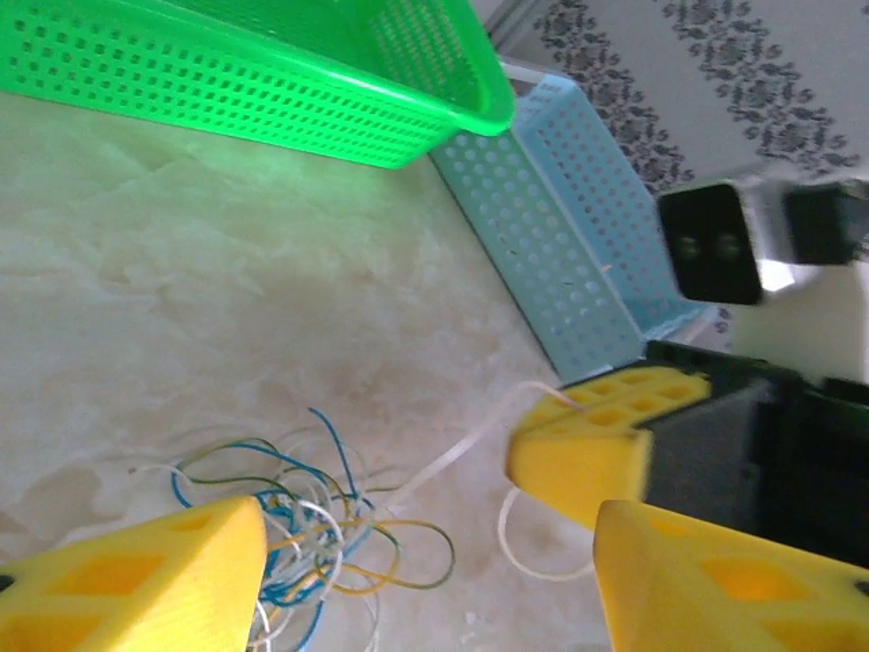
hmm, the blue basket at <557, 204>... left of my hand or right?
Right.
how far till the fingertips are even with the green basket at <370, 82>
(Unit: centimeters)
24.8 centimeters.
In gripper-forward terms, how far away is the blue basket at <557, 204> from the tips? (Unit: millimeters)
Approx. 337 millimeters.
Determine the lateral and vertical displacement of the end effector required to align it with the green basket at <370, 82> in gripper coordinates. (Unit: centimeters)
Move the gripper 3.3 centimeters left and 6.6 centimeters up.
